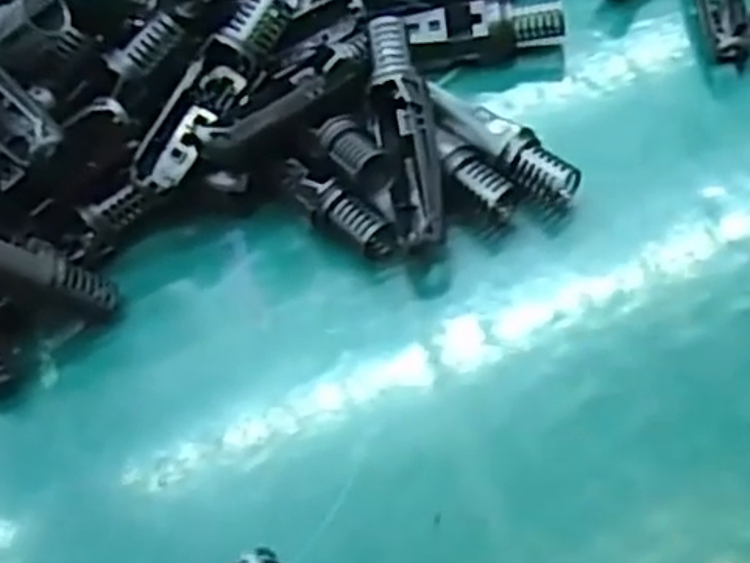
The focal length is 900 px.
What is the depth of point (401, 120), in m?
0.447
